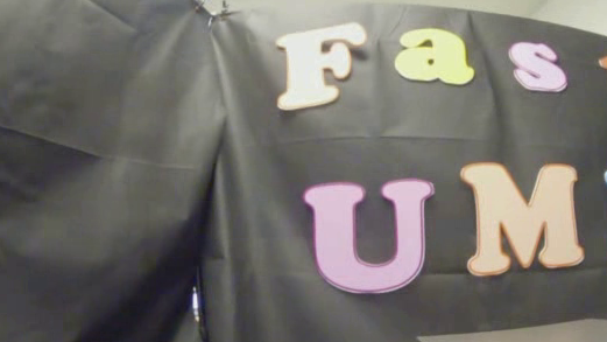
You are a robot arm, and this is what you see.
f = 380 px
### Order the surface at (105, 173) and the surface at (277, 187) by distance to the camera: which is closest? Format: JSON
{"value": "surface at (105, 173)"}

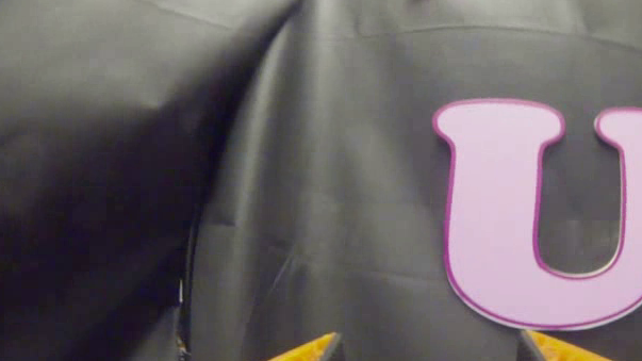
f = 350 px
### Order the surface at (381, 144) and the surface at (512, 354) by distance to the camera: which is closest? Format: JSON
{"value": "surface at (512, 354)"}

